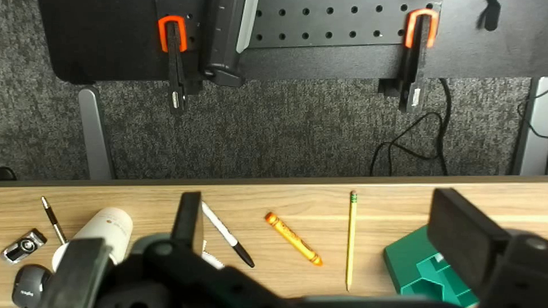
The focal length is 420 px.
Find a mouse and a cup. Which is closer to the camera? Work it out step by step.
Mouse: at (31, 287), depth ≈ 65.8 cm
Cup: at (113, 227), depth ≈ 58.0 cm
Comparison: 58.0 < 65.8
Answer: cup
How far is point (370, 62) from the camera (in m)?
0.487
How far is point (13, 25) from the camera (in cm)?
125.9
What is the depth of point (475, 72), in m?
0.490
